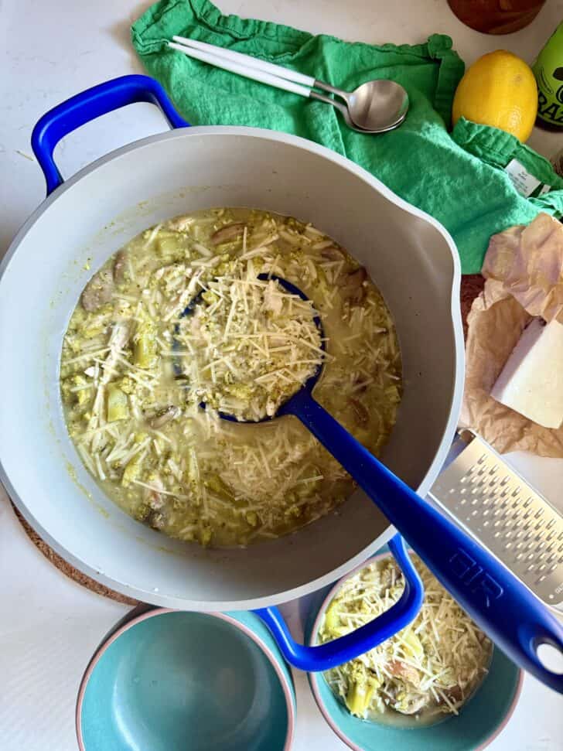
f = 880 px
The longest side of the blue pot handle seen at (357,636) is approximately 0.10 m.
The distance from the camera to the blue pot handle seen at (357,636) is 0.55 m.
From one end to the other, the cork trivet seen at (103,591) is roughly 0.37 m.
The longest measurement of the metal spoon seen at (356,106) is around 0.18 m.
In real life, the white spoon handle seen at (248,61) is about 0.11 m long.
